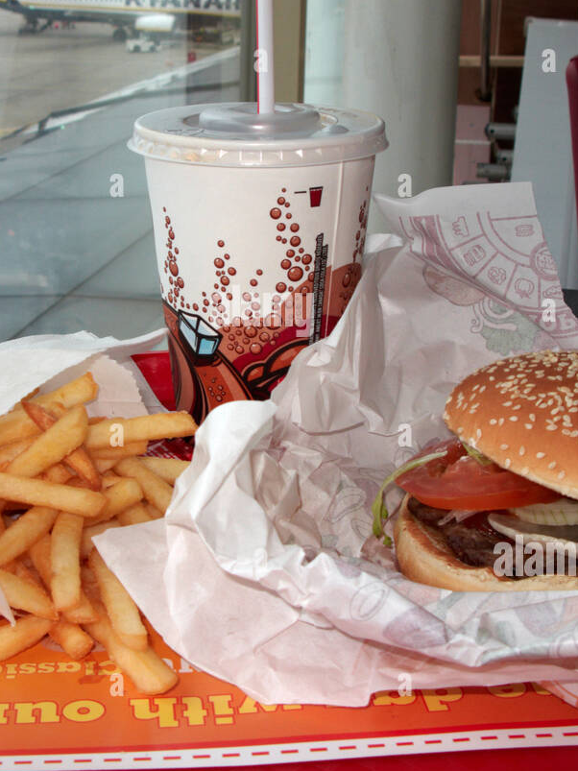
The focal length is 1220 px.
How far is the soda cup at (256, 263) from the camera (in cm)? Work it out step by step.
Edges: (200, 105), (200, 422)
Physical size: about 11.2 cm
Apparent size = 422 - 105 = 317 px
Depth = focal length * physical size / apparent size = 1220 * 11.2 / 317 = 43.1 cm
